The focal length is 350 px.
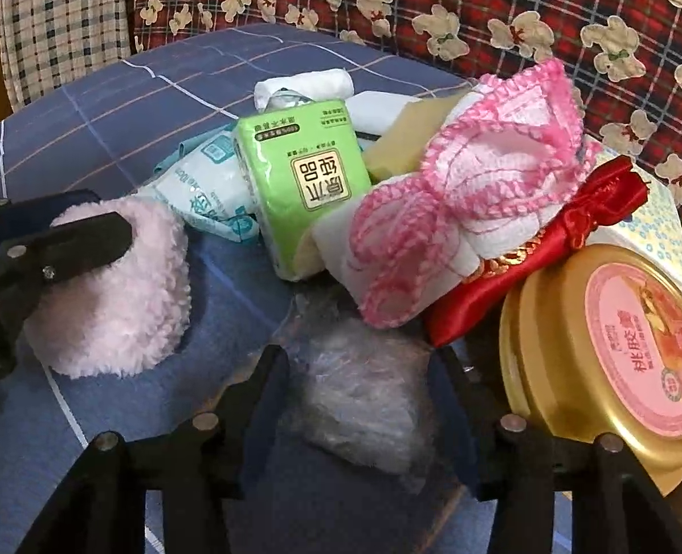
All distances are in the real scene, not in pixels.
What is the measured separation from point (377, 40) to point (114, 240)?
17.07 inches

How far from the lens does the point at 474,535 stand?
9.2 cm

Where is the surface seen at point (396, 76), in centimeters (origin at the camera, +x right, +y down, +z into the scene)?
(5.8, -21.5, 32.8)

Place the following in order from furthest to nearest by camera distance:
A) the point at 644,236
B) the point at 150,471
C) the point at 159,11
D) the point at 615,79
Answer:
the point at 159,11 → the point at 615,79 → the point at 644,236 → the point at 150,471

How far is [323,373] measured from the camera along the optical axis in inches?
4.55

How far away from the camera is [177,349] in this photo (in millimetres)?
126

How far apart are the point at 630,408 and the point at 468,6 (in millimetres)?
393

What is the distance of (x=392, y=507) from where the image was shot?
99 millimetres

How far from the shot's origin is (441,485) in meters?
0.104

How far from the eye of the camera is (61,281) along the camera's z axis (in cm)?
8.9

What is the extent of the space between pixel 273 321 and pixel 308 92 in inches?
7.22

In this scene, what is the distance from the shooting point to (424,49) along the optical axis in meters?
0.355

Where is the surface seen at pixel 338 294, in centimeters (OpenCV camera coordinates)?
(-0.1, 0.7, 15.0)

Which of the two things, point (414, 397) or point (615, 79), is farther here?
point (615, 79)

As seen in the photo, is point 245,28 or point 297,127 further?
point 245,28

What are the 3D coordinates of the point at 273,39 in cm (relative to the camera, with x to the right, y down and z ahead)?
(-9.5, -31.6, 38.4)

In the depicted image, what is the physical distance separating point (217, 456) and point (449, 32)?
0.432 meters

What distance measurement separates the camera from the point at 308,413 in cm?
11.1

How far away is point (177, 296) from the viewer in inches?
4.47

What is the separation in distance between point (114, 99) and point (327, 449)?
34.4cm

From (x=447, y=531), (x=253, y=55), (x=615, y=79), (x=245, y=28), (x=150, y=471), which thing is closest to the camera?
(x=150, y=471)

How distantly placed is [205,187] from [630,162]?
7.09 inches

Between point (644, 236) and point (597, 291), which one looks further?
point (644, 236)
